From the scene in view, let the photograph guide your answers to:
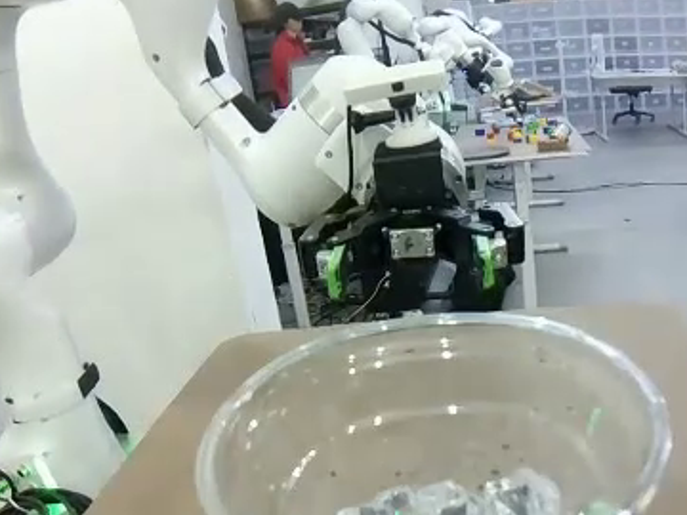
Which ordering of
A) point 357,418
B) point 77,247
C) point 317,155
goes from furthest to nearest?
point 77,247 > point 317,155 > point 357,418

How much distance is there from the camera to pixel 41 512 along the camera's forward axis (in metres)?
0.71

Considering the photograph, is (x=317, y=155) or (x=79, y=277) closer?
(x=317, y=155)

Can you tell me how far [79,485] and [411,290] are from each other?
0.54 meters

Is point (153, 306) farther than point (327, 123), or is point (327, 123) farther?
point (153, 306)

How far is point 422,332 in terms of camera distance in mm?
146

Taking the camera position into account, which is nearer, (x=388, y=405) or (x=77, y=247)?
(x=388, y=405)

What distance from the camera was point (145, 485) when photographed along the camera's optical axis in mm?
609

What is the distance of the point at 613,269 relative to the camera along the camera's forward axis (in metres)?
3.32

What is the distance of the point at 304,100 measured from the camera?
0.62m

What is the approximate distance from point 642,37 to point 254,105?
17.392 feet

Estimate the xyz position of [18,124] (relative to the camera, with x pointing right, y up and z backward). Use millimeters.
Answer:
(-359, 153, -707)

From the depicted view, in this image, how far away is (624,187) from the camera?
4780 millimetres

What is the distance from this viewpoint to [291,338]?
2.900 ft

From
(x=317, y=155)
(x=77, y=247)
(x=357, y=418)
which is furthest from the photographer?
(x=77, y=247)

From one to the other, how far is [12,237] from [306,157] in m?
0.35

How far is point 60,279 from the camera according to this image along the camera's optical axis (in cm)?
198.7

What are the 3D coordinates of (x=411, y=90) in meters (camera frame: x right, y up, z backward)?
(0.049, 0.126, -0.510)

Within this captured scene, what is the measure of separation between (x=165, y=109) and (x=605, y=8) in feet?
14.59

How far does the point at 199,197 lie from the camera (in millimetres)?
1847

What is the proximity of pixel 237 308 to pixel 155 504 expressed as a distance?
138.0cm

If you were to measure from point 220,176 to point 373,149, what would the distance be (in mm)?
1345

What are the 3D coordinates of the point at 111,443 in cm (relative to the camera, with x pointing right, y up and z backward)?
(-30.2, -23.3, -84.1)
